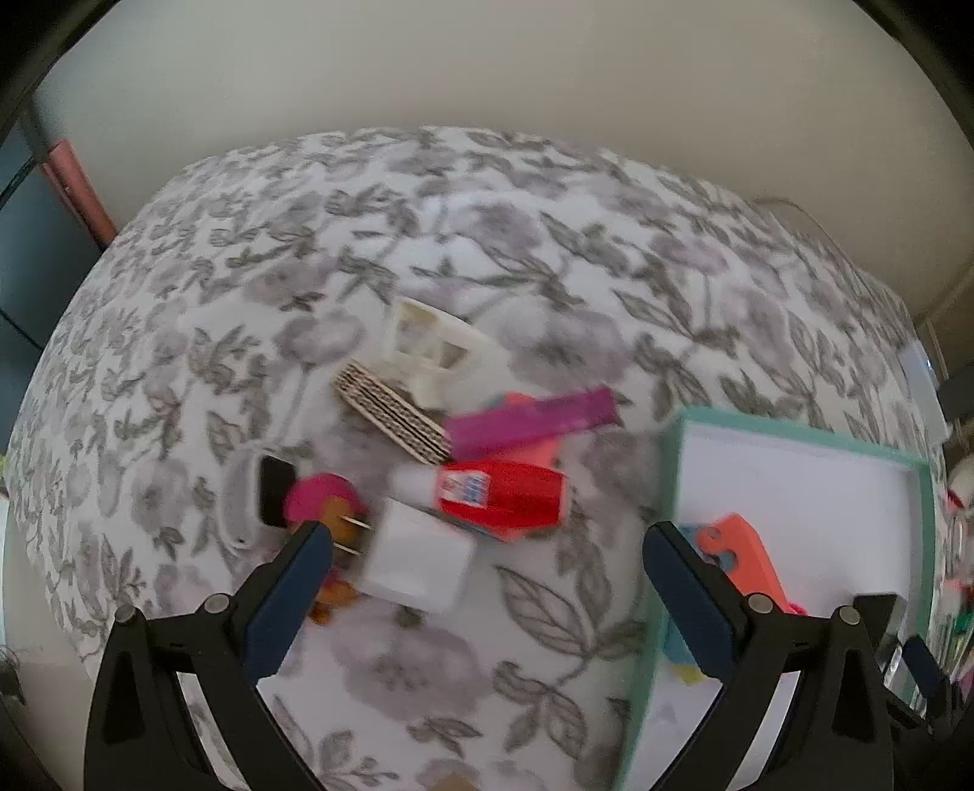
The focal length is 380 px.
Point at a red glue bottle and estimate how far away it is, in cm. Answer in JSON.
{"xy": [504, 493], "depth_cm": 14.5}
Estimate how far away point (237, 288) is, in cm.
23.3
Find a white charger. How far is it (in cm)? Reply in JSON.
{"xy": [420, 559], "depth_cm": 14.5}
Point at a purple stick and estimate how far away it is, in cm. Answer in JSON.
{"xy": [529, 419], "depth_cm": 17.0}
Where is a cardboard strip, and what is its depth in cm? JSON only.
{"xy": [392, 414], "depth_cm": 18.7}
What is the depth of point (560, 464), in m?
0.19
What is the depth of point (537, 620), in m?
0.16
